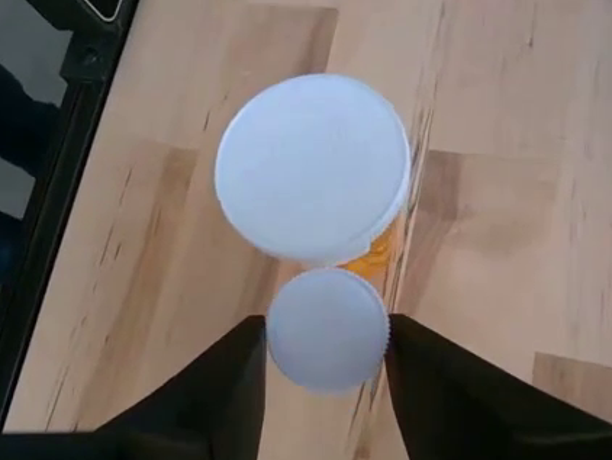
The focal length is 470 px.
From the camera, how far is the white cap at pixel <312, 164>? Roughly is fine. 10 cm.
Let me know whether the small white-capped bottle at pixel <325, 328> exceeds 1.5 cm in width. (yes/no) Yes.
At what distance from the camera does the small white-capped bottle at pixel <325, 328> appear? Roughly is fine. 10 cm.
